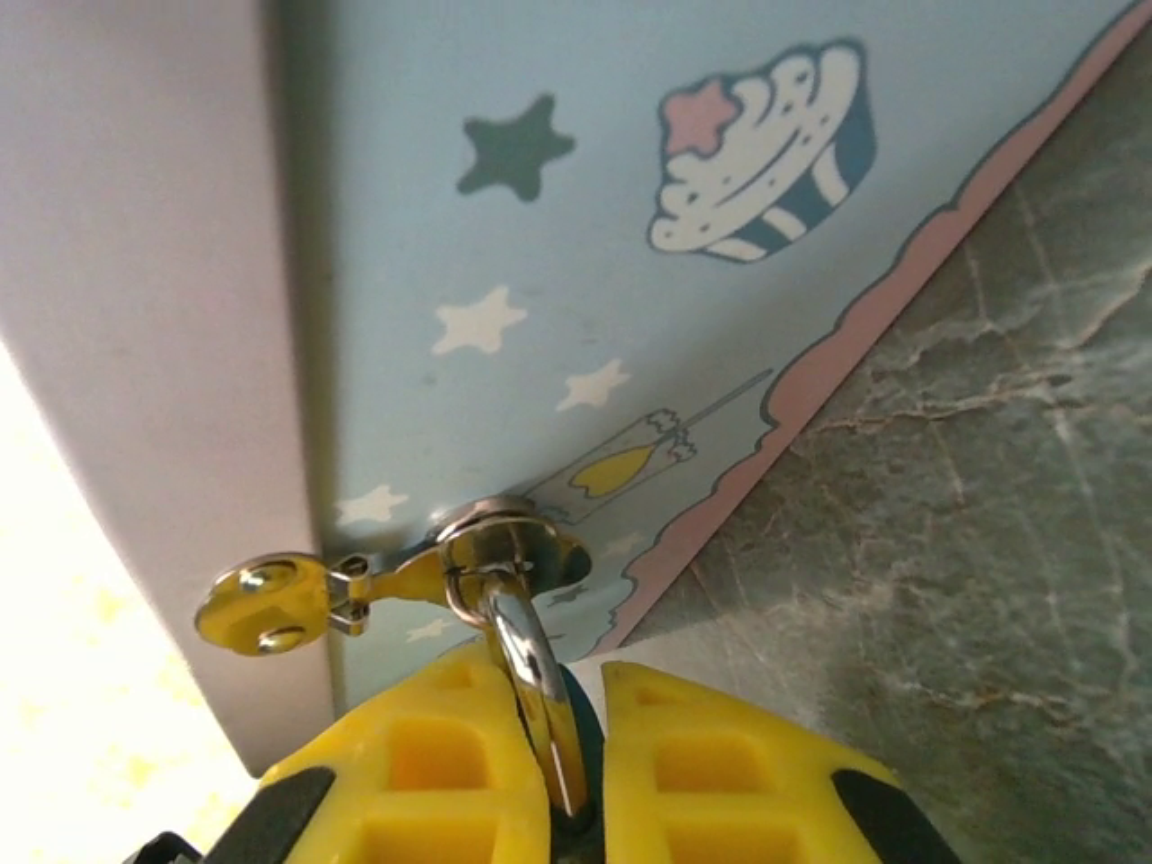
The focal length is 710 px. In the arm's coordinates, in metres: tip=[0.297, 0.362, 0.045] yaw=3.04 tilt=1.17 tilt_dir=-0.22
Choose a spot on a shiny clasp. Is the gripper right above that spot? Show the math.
Shiny clasp: at (472, 549)
Going straight down, the gripper lands at: (764, 637)
Gap right in the image ≈ 0.008 m (measured parallel to the ground, though from here the point appears left of the landing spot)
Gap up in the image ≈ 0.029 m
Image right, in the arm's axes = (cos(yaw), sin(yaw)) = (cos(3.04), sin(3.04)) = (-0.995, 0.101)
Image up, in the arm's axes = (-sin(yaw), cos(yaw)) = (-0.101, -0.995)
Move = gap right · image right + gap up · image up = 0.008 · (-0.995, 0.101) + 0.029 · (-0.101, -0.995) = (-0.011, -0.028) m
Goal = tip + move = (0.297, 0.362) + (-0.011, -0.028) = (0.286, 0.334) m
Distance to move = √((-0.011)² + (-0.028)²) = 0.030 m
Lined up (within 0.02 m)? 0.030 ≥ 0.02, so no
